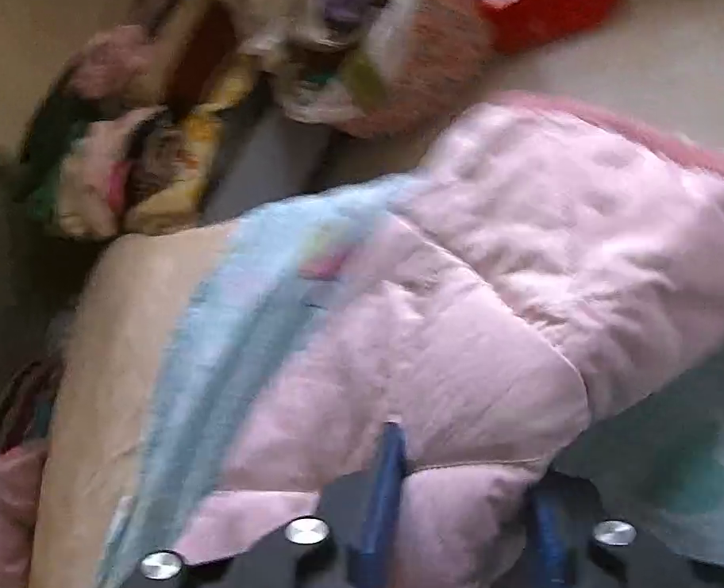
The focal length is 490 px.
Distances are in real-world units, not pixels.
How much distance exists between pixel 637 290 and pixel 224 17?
149.3cm

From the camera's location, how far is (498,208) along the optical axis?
0.401 feet

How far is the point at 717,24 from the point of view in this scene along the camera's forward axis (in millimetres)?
646

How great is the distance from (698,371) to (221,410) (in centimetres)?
20.8

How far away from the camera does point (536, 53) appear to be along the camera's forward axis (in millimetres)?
998

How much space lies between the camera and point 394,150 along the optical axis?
1.15 m

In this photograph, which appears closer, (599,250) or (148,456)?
(599,250)

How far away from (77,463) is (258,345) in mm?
551

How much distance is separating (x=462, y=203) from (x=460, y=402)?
5.9 centimetres

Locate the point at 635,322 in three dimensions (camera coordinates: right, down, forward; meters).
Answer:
(0.052, 0.005, 0.084)

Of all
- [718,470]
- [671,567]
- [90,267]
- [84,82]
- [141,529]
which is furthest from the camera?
[90,267]

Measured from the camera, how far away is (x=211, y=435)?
233 millimetres

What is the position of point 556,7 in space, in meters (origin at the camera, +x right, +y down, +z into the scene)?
(0.400, -0.652, 0.896)

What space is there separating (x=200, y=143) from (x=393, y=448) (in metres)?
1.29

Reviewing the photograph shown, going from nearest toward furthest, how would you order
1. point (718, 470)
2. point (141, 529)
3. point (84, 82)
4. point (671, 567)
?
point (671, 567)
point (718, 470)
point (141, 529)
point (84, 82)

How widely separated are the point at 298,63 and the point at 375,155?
1.038ft

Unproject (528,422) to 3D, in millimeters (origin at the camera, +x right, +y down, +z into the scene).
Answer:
(31, 25, 88)

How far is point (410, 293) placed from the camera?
0.13 meters

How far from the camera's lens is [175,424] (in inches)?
10.55

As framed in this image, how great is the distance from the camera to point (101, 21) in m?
1.68

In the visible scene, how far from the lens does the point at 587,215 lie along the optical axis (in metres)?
0.10

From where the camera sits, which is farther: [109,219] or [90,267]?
[90,267]

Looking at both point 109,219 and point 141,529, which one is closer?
point 141,529
